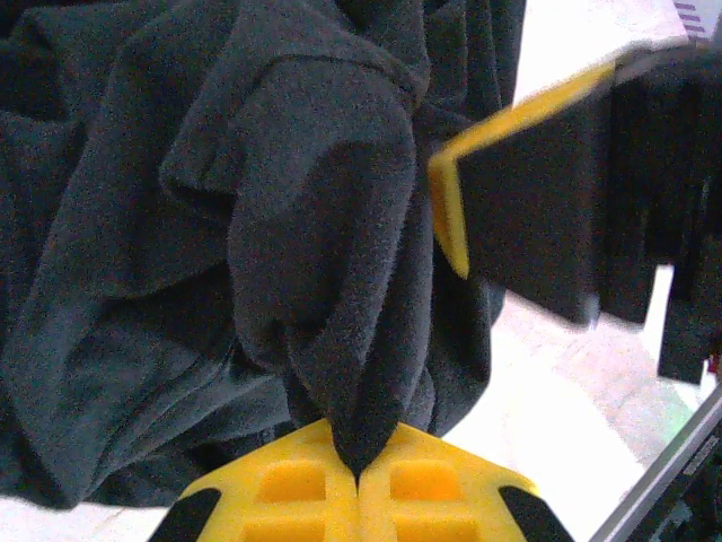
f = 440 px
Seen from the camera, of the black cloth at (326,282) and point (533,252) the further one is point (533,252).
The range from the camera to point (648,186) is 10 cm.
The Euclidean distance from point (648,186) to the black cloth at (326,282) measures 7 cm.
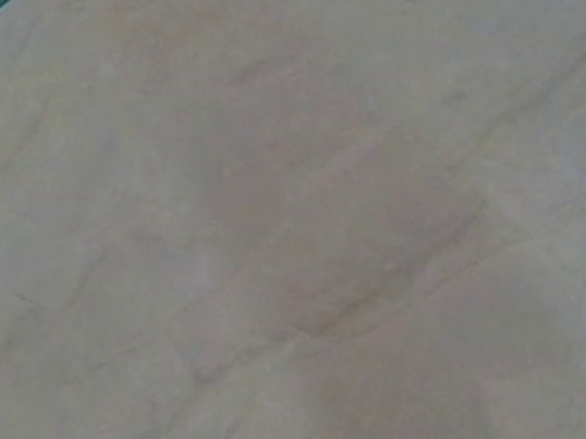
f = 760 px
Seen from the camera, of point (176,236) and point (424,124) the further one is point (176,236).
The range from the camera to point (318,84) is 39 cm.
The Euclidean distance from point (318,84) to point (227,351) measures 14 cm.
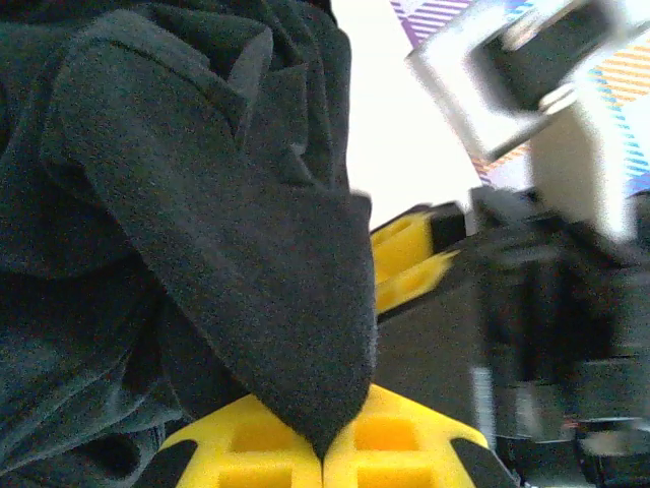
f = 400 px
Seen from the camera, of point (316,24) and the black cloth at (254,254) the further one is point (316,24).
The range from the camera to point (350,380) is 7 cm.
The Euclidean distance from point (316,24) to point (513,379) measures 28 cm.
